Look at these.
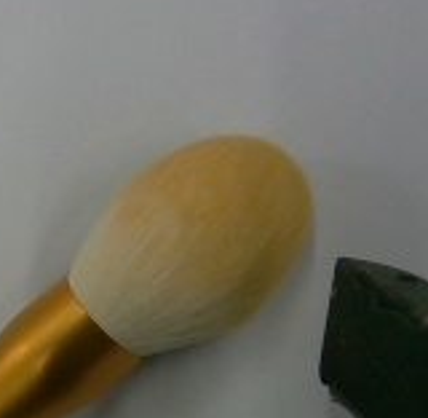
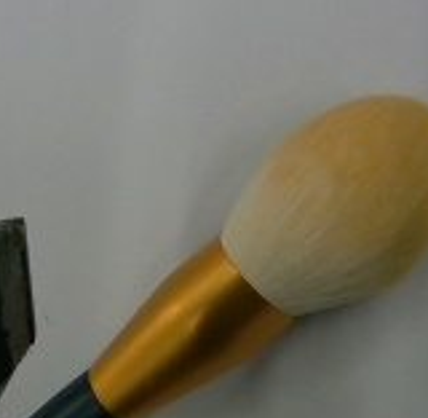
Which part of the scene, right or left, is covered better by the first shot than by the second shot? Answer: Right
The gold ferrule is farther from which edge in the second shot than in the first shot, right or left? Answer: Left
